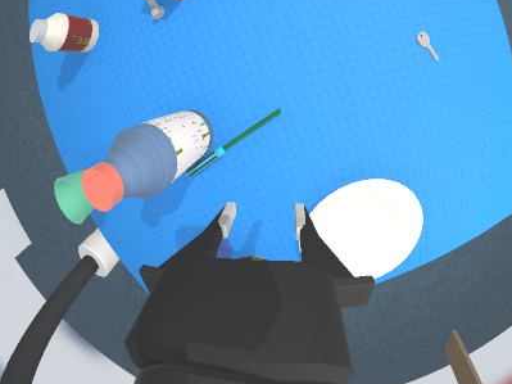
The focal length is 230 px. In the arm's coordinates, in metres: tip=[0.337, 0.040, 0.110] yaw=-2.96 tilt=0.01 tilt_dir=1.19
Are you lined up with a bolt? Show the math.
Bolt: pixel (154, 4)
Going straight down, the gripper lands at: (274, 159)
Error right in the picture ≈ -0.149 m
Error up in the picture ≈ 0.207 m
Picture right, in the arm's axes = (cos(yaw), sin(yaw)) = (cos(-2.96), sin(-2.96)) = (-0.984, -0.181)
Picture up, in the arm's axes = (-sin(yaw), cos(yaw)) = (0.181, -0.984)
Move = error right · picture right + error up · picture up = -0.149 · (-0.984, -0.181) + 0.207 · (0.181, -0.984) = (0.184, -0.177) m
Target = tip + move = (0.337, 0.040) + (0.184, -0.177) = (0.521, -0.137) m
Distance to move = √(0.184² + (-0.177)²) = 0.255 m
Lined up (within 0.02 m)? 0.255 ≥ 0.02, so no
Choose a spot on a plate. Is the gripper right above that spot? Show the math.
Plate: pixel (370, 225)
Going straight down, the gripper lands at: (274, 159)
Error right in the picture ≈ 0.136 m
Error up in the picture ≈ -0.096 m
Picture right, in the arm's axes = (cos(yaw), sin(yaw)) = (cos(-2.96), sin(-2.96)) = (-0.984, -0.181)
Picture up, in the arm's axes = (-sin(yaw), cos(yaw)) = (0.181, -0.984)
Move = error right · picture right + error up · picture up = 0.136 · (-0.984, -0.181) + (-0.096) · (0.181, -0.984) = (-0.151, 0.070) m
Target = tip + move = (0.337, 0.040) + (-0.151, 0.070) = (0.186, 0.110) m
Distance to move = √((-0.151)² + 0.070²) = 0.166 m
Lined up (within 0.02 m)? 0.166 ≥ 0.02, so no
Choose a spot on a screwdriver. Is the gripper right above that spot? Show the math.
Screwdriver: pixel (222, 149)
Going straight down, the gripper lands at: (274, 159)
Error right in the picture ≈ -0.061 m
Error up in the picture ≈ 0.015 m
Picture right, in the arm's axes = (cos(yaw), sin(yaw)) = (cos(-2.96), sin(-2.96)) = (-0.984, -0.181)
Picture up, in the arm's axes = (-sin(yaw), cos(yaw)) = (0.181, -0.984)
Move = error right · picture right + error up · picture up = -0.061 · (-0.984, -0.181) + 0.015 · (0.181, -0.984) = (0.063, -0.004) m
Target = tip + move = (0.337, 0.040) + (0.063, -0.004) = (0.400, 0.036) m
Distance to move = √(0.063² + (-0.004)²) = 0.063 m
Lined up (within 0.02 m)? 0.063 ≥ 0.02, so no
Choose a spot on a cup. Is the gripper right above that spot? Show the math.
Cup: pixel (71, 199)
Going straight down, the gripper lands at: (274, 159)
Error right in the picture ≈ -0.322 m
Error up in the picture ≈ -0.046 m
Picture right, in the arm's axes = (cos(yaw), sin(yaw)) = (cos(-2.96), sin(-2.96)) = (-0.984, -0.181)
Picture up, in the arm's axes = (-sin(yaw), cos(yaw)) = (0.181, -0.984)
Move = error right · picture right + error up · picture up = -0.322 · (-0.984, -0.181) + (-0.046) · (0.181, -0.984) = (0.309, 0.104) m
Target = tip + move = (0.337, 0.040) + (0.309, 0.104) = (0.646, 0.144) m
Distance to move = √(0.309² + 0.104²) = 0.326 m
Lined up (within 0.02 m)? 0.326 ≥ 0.02, so no
